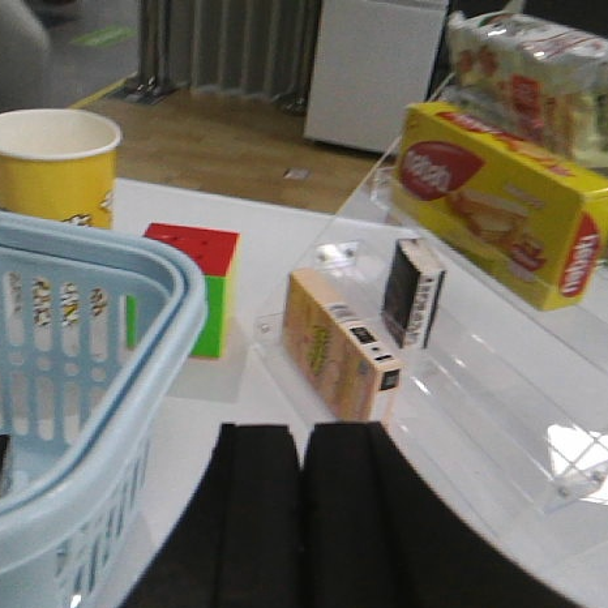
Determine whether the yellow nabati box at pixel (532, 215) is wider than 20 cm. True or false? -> False.
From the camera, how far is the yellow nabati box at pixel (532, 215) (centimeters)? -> 44.0
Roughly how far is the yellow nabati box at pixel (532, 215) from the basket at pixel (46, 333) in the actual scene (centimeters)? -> 33.6
